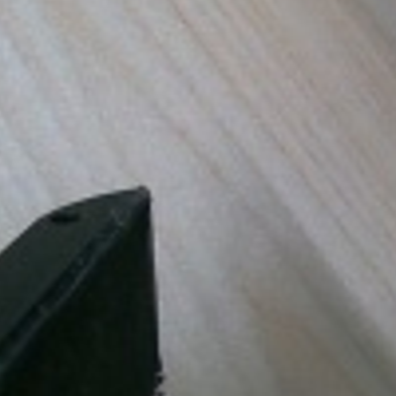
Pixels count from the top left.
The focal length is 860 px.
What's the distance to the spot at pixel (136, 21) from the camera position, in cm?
It's 13.9 cm away.
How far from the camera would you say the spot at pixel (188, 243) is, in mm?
I'd estimate 132 mm.
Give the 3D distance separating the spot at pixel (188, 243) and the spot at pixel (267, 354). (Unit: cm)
Somewhere around 2.0 cm.
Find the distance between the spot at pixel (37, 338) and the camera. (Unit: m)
0.074 m, roughly.
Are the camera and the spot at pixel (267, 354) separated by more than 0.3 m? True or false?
false
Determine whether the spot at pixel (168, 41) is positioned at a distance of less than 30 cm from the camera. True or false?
true
